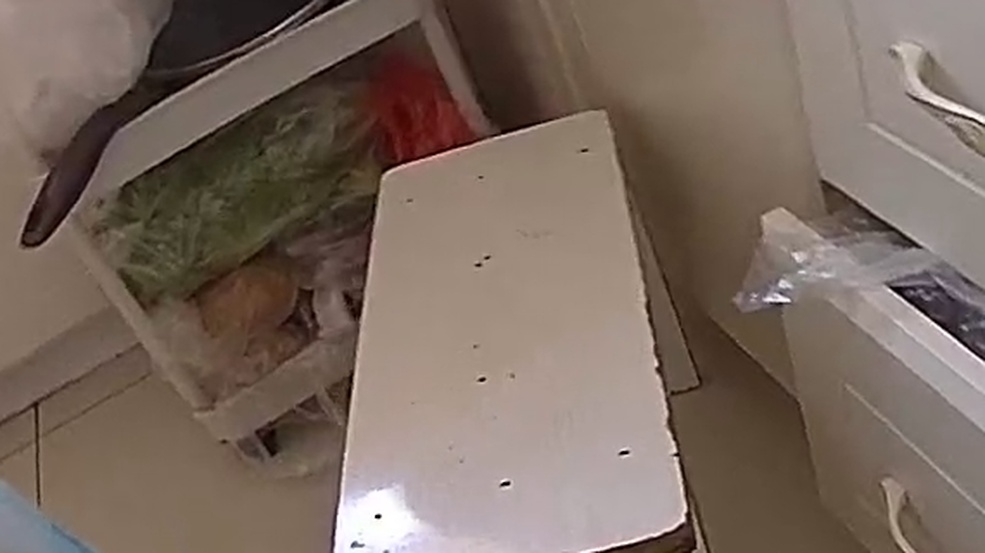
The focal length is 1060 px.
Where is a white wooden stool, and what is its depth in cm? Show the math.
Location: (515, 514)
Opposite edges: (337, 525), (672, 439)
Size in the image = √((672 - 337)² + (525 - 439)²) = 346 px
Physical size ≈ 16.5 cm
Distance from the camera = focal length · physical size / size in the image = 1060 · 16.5 / 346 = 50.5 cm
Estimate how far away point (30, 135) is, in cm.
72.2
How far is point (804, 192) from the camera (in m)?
0.537
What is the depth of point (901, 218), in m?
0.452
